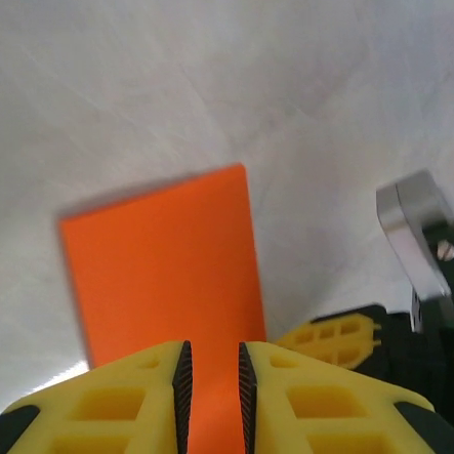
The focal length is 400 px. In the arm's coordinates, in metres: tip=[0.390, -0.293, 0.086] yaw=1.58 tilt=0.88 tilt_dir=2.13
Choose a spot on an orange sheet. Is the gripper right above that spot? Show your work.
Orange sheet: pixel (161, 259)
Where the gripper would land: (79, 308)
Offset right in the image ≈ 0.034 m
Offset up in the image ≈ 0.012 m
Image right, in the arm's axes = (cos(yaw), sin(yaw)) = (cos(1.58), sin(1.58)) = (-0.009, 1.000)
Image up, in the arm's axes = (-sin(yaw), cos(yaw)) = (-1.000, -0.009)
Move = offset right * image right + offset up * image up = 0.034 * (-0.009, 1.000) + 0.012 * (-1.000, -0.009) = (-0.012, 0.034) m
Target = tip + move = (0.390, -0.293) + (-0.012, 0.034) = (0.378, -0.259) m
Distance to move = sqrt((-0.012)^2 + 0.034^2) = 0.036 m
Lined up (within 0.02 m)? 0.036 >= 0.02, so no
